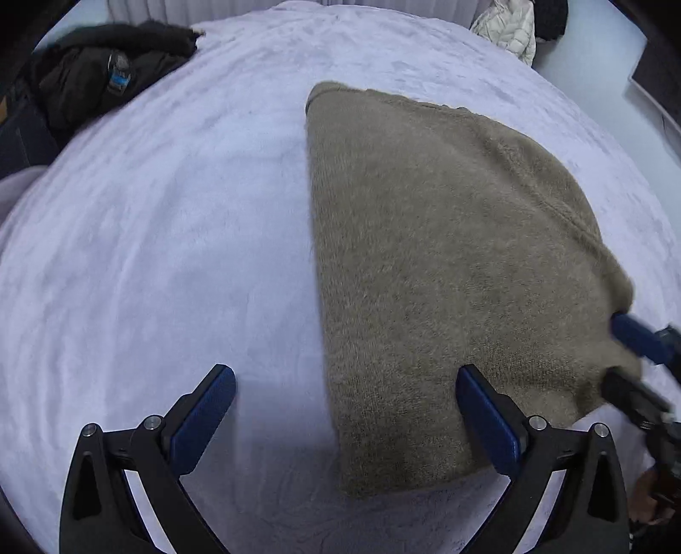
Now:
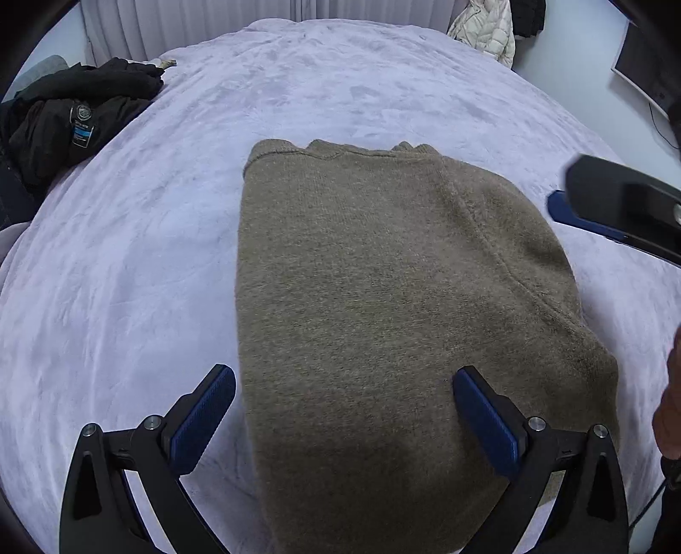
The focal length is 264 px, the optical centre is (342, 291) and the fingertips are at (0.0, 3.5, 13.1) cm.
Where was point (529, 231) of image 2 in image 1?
[555, 175]
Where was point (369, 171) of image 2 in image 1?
[419, 117]
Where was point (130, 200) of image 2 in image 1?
[177, 129]
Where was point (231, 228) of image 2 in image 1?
[295, 149]
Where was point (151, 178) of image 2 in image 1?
[201, 112]
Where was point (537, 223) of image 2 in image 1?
[562, 171]
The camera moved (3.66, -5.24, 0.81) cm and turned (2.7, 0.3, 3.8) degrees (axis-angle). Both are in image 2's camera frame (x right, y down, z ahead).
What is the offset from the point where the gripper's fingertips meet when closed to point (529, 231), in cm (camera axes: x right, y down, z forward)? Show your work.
Same point in image 1: (555, 175)
Lens distortion: too large to triangulate
Depth ≈ 14.2 cm
Right of the camera ≈ 12.7 cm
Down from the camera ≈ -4.1 cm
From the fingertips = (right, down, depth) − fingertips = (12.7, -4.1, 14.2) − (0.0, 3.5, 13.1) = (12.7, -7.6, 1.1) cm
Between the fingers? no
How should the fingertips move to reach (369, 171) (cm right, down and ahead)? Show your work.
Same point in image 1: (419, 117)
Lens distortion: too large to triangulate
Depth ≈ 17.5 cm
Right of the camera ≈ 1.9 cm
Down from the camera ≈ -8.6 cm
From the fingertips = (right, down, depth) − fingertips = (1.9, -8.6, 17.5) − (0.0, 3.5, 13.1) = (1.9, -12.1, 4.4) cm
Between the fingers? no
